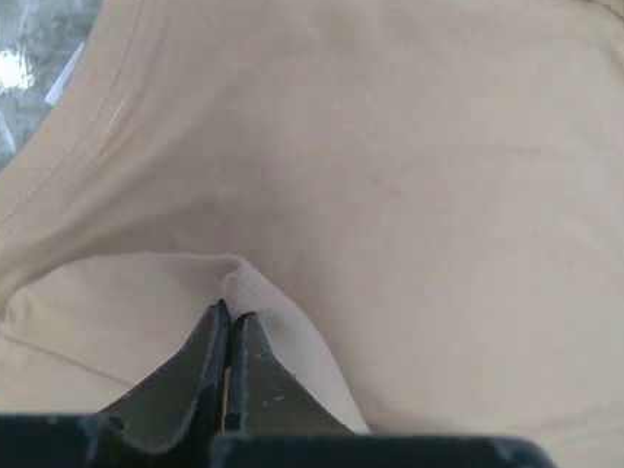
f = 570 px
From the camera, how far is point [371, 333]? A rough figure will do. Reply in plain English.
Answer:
About 338 mm.
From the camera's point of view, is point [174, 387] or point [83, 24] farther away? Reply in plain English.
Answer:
Point [83, 24].
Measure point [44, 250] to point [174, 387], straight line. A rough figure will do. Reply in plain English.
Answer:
~192 mm
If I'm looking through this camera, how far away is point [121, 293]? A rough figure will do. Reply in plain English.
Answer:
265 mm.
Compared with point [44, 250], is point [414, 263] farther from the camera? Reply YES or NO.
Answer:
YES.
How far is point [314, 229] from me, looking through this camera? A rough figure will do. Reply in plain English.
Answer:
Roughly 305 mm.
